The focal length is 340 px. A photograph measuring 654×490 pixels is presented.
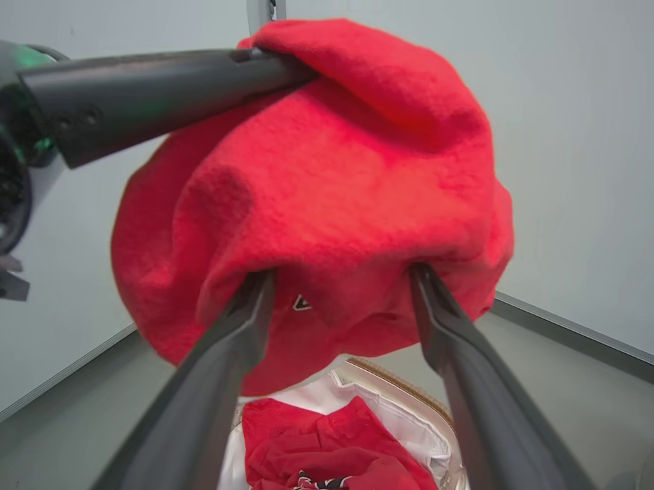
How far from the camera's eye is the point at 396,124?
11.1cm

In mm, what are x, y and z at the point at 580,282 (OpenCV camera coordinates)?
(427, 64, 548)

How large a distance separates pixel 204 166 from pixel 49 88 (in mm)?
42

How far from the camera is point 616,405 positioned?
1.772 feet

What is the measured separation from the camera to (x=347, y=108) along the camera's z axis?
0.12 metres

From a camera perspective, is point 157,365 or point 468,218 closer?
point 468,218

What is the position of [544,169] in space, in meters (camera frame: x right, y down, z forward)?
(0.333, -0.116, 0.499)

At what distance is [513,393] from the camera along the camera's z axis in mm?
64

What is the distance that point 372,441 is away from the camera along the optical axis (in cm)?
43.6

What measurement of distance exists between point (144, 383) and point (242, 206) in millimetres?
618

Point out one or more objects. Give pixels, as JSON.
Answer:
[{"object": "red jersey", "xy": [331, 445]}]

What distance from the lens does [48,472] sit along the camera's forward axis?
0.46m

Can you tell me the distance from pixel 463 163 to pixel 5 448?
0.74 metres

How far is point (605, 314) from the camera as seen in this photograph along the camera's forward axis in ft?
1.80

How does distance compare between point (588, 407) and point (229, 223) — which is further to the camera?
point (588, 407)

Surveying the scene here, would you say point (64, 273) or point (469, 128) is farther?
point (64, 273)

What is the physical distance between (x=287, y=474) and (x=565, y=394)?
49.4 cm

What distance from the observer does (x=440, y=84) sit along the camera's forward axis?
102 millimetres
